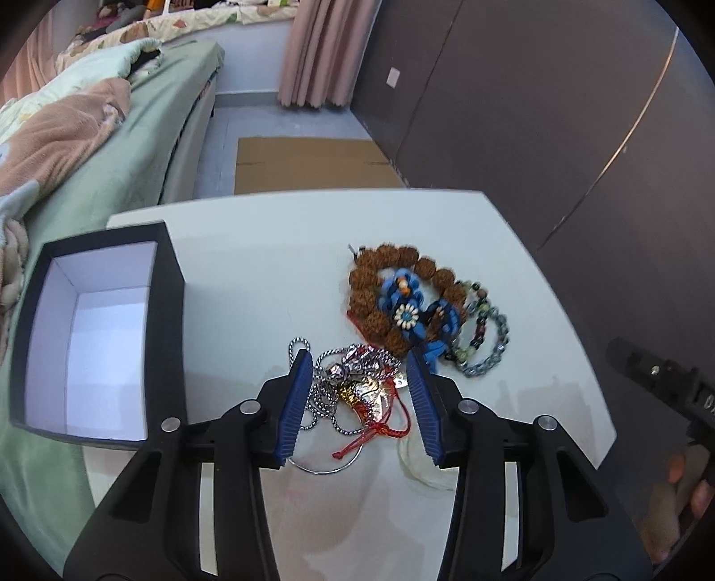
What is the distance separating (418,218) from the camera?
0.270m

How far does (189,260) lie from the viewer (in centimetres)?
17.9

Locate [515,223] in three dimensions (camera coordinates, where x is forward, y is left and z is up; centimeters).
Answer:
(65.7, -43.3, 17.5)

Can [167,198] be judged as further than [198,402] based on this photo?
Yes

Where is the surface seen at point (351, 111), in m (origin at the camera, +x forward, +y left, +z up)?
(1.489, 0.039, 1.108)

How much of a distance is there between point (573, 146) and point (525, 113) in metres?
0.176

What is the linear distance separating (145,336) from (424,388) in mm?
113

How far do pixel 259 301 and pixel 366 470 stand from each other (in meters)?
0.128

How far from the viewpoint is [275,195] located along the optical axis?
0.239 m

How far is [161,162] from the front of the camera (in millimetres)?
349

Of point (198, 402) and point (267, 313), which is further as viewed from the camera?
point (267, 313)

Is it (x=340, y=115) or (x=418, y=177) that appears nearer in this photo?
(x=418, y=177)

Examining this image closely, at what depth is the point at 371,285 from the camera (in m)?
0.189

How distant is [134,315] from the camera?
141 mm

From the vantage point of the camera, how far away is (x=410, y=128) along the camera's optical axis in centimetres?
101.1

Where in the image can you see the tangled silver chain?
(344, 385)

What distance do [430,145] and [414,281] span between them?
3.055ft

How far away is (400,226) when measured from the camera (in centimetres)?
25.6
